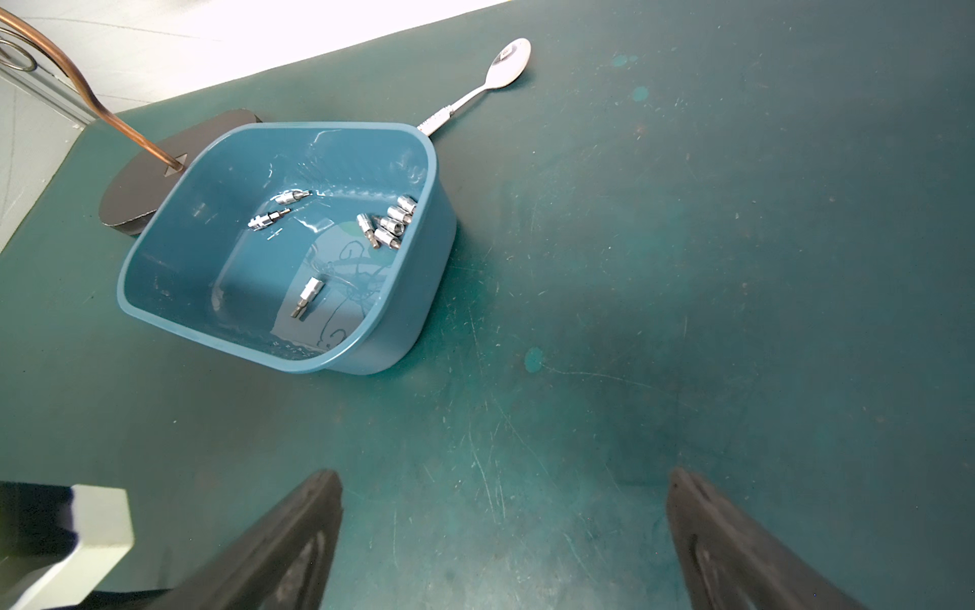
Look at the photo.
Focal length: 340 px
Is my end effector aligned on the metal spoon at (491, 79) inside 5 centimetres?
No
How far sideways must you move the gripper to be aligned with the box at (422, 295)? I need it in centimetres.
4.9 to the left
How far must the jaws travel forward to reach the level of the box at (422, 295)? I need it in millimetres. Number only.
145
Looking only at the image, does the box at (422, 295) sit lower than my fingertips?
No
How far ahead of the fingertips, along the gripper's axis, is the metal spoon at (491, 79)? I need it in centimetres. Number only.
32.2
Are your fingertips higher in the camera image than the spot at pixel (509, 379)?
No
